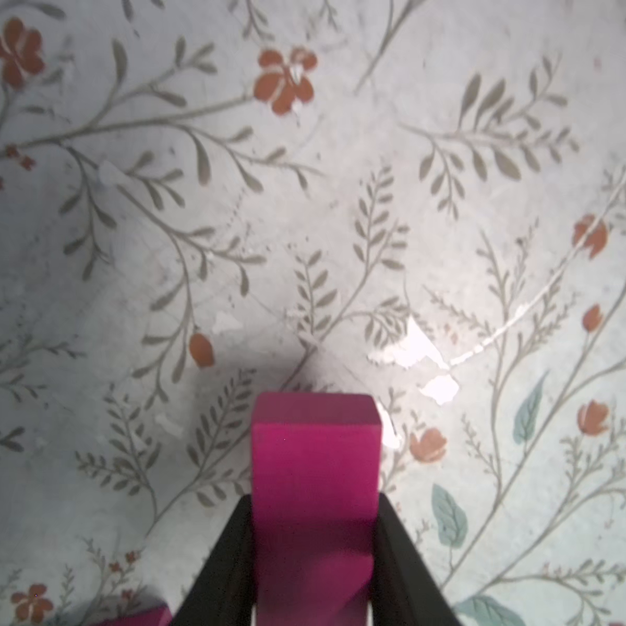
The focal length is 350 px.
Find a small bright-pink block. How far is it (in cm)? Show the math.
Position in the image: (317, 433)
Endpoints: (252, 509), (377, 509)
Size in pixels = 377 - 252 = 125 px
Real size ~ 2.8 cm
Distance = focal length * real size / size in pixels = 350 * 2.8 / 125 = 7.8 cm
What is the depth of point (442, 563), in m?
0.124
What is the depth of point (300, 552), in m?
0.079
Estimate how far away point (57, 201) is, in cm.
10.4
